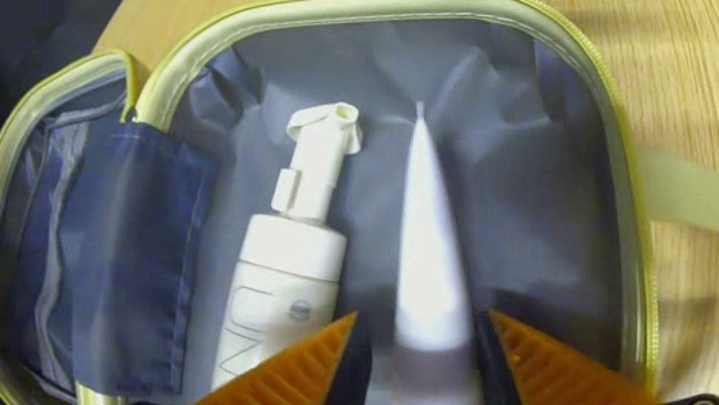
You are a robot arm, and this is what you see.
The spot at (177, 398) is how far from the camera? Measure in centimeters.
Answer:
19.3
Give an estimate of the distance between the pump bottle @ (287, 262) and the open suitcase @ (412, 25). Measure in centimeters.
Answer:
11.5
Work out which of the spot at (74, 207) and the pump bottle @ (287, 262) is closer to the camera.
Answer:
pump bottle @ (287, 262)
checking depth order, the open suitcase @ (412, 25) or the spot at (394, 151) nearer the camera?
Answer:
open suitcase @ (412, 25)
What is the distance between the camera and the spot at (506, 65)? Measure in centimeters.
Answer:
15.1
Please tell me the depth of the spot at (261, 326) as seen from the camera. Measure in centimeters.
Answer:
16.3
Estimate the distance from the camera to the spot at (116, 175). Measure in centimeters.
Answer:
18.3
